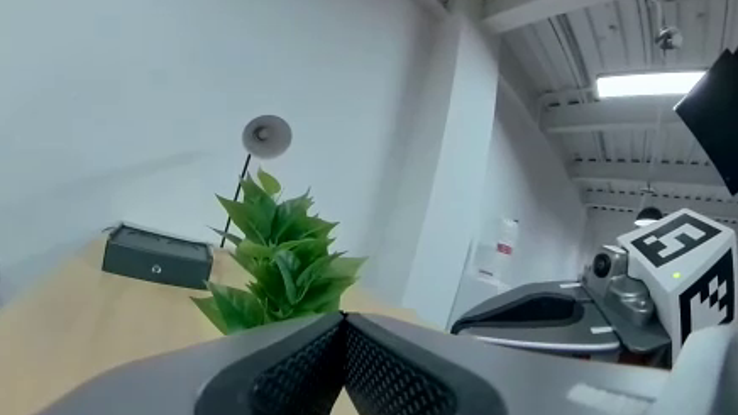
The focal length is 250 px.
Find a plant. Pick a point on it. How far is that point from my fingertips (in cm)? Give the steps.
Where the fingertips would meet: at (354, 312), depth ≈ 11.0 cm
Plant: at (298, 280), depth ≈ 27.6 cm
Ahead = object depth − fingertip depth = 27.6 − 11.0 = 16.6 cm
Right of the fingertips ≈ -5.1 cm
Down from the fingertips ≈ 4.3 cm
Straight-line distance = √(ahead² + right² + down²) = √(16.6² + (-5.1)² + 4.3²) = 17.9 cm
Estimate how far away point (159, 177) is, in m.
0.860
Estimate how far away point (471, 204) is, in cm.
146.7
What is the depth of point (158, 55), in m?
0.798
